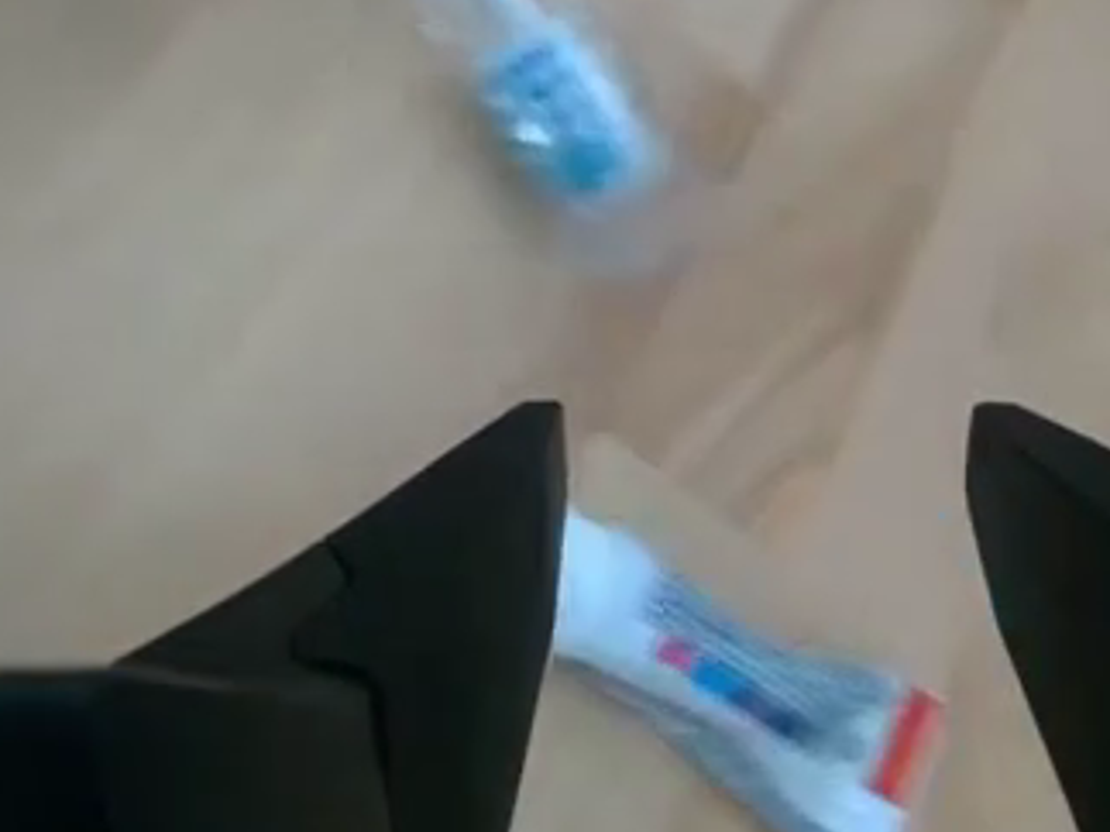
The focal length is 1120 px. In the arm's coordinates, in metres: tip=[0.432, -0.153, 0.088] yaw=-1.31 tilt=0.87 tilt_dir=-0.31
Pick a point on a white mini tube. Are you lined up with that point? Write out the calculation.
White mini tube: at (795, 723)
Going straight down, the gripper lands at: (442, 544)
Error right in the image ≈ 0.056 m
Error up in the image ≈ -0.027 m
Image right, in the arm's axes = (cos(yaw), sin(yaw)) = (cos(-1.31), sin(-1.31)) = (0.258, -0.966)
Image up, in the arm's axes = (-sin(yaw), cos(yaw)) = (0.966, 0.258)
Move = error right × image right + error up × image up = 0.056 × (0.258, -0.966) + (-0.027) × (0.966, 0.258) = (-0.012, -0.061) m
Target = tip + move = (0.432, -0.153) + (-0.012, -0.061) = (0.420, -0.214) m
Distance to move = √((-0.012)² + (-0.061)²) = 0.062 m
Lined up (within 0.02 m)? 0.062 ≥ 0.02, so no
